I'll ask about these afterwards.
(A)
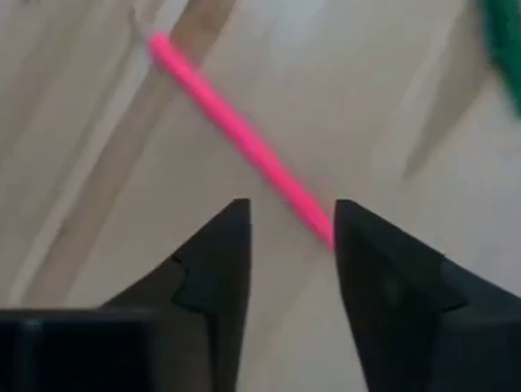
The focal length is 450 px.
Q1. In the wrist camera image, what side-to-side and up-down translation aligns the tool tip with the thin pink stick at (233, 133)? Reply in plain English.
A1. The offset is 0.8 inches left and 0.1 inches up.

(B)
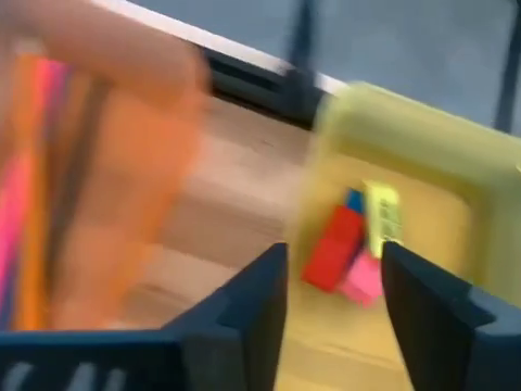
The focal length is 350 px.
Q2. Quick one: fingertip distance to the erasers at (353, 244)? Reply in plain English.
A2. Around 3.6 inches, I'd say.

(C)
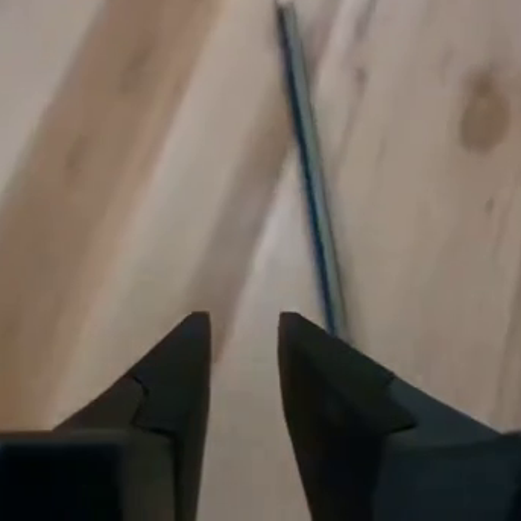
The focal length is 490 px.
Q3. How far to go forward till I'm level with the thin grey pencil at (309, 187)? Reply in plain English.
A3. 3.0 inches forward.

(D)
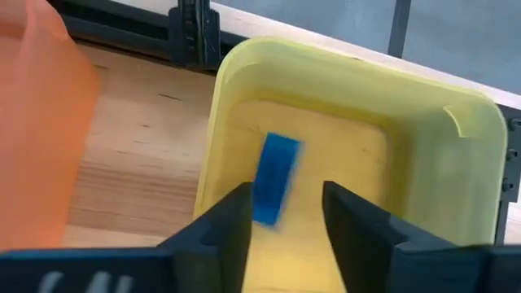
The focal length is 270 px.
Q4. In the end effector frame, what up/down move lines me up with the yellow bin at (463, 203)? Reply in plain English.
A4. Target offset 0.7 inches down.

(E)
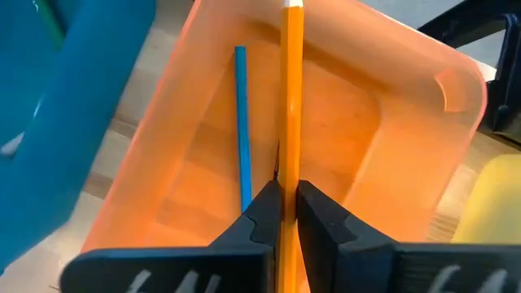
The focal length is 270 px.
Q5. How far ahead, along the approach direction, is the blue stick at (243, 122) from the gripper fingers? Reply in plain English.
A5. I'd say 2.7 inches.

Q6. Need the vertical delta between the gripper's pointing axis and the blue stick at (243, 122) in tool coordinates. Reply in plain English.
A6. Nudge it 0.4 inches up.

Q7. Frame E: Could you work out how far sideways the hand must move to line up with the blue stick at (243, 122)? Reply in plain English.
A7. 1.0 inches left, more or less.

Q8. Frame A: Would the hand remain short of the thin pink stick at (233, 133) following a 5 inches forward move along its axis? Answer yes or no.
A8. No

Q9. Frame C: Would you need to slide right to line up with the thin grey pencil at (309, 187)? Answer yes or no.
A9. Yes

